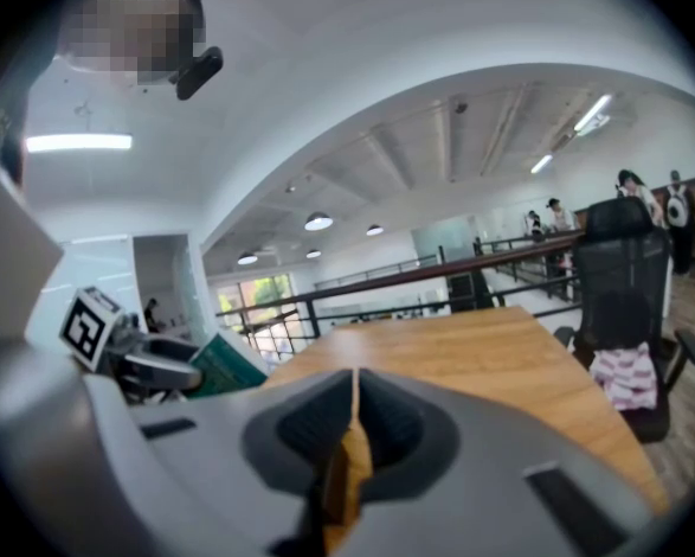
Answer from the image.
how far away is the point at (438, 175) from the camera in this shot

5164 mm.

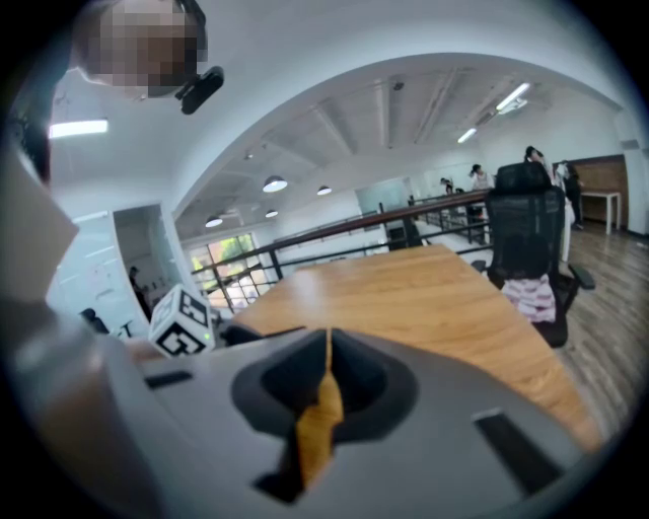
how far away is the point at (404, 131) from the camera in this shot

4104 mm.

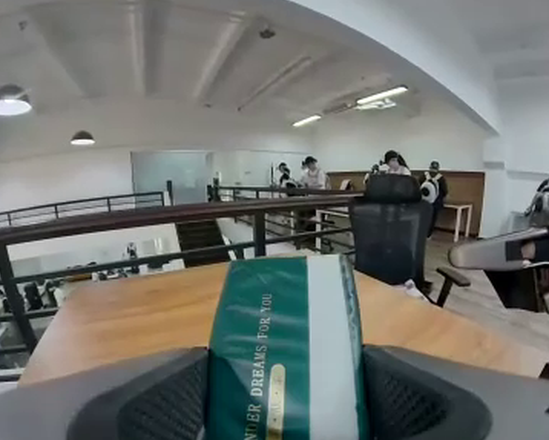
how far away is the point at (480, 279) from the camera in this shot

2199 mm.

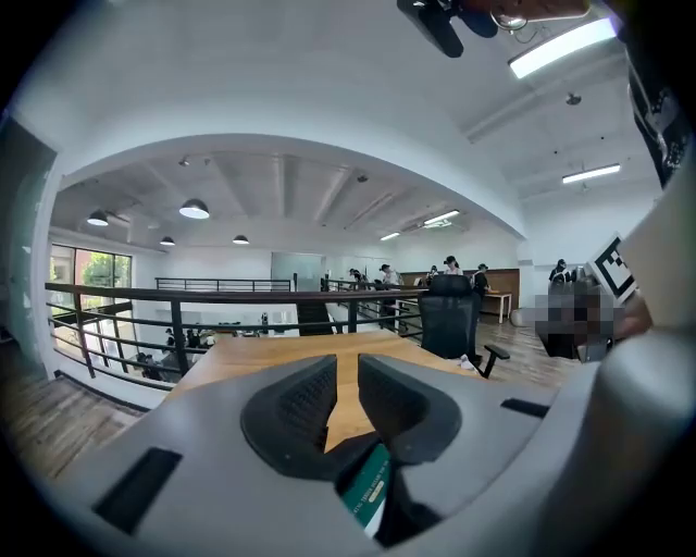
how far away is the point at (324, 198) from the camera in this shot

4922 mm.

